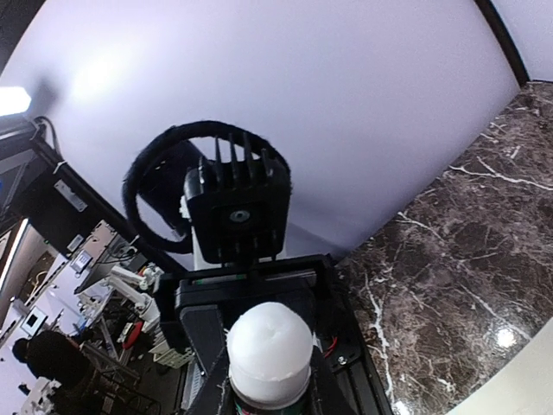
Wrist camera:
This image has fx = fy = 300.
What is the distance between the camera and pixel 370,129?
approximately 590 mm
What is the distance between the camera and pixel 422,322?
approximately 388 mm
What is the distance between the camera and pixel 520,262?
approximately 313 mm
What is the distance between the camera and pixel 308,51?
approximately 526 mm
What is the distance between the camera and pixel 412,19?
approximately 502 mm
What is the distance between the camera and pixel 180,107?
approximately 554 mm
